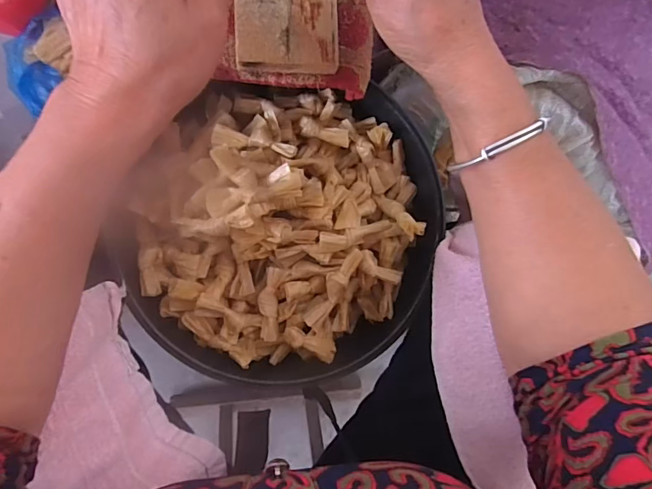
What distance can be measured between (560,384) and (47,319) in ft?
0.969

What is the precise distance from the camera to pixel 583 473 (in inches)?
8.92

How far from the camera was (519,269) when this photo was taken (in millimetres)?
274

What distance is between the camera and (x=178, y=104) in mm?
237

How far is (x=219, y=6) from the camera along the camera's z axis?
230mm

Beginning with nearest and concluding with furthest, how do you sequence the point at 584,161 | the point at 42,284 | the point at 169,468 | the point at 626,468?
the point at 626,468 → the point at 42,284 → the point at 169,468 → the point at 584,161

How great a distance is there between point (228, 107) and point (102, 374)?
257mm

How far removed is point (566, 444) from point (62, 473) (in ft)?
1.030

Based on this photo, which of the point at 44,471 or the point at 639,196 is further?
the point at 639,196

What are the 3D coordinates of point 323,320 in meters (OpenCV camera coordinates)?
(-0.002, 0.075, 0.450)

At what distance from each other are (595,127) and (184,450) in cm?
51.4

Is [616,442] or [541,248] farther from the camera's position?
[541,248]

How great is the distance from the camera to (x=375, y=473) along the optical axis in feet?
0.844

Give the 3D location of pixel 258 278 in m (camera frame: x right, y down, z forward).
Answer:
(-0.068, 0.034, 0.460)

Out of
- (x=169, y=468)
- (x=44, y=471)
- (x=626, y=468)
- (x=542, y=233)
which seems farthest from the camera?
(x=169, y=468)

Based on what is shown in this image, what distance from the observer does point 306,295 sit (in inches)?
17.94

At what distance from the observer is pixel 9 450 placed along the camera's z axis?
25.3cm

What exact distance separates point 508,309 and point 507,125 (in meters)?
0.115

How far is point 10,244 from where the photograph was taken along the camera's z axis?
22.2 centimetres

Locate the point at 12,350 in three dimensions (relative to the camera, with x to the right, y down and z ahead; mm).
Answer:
(-159, 54, 232)

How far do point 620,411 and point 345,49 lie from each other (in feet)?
0.952

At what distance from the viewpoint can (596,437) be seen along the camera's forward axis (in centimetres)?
23.2

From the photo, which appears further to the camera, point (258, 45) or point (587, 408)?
point (258, 45)
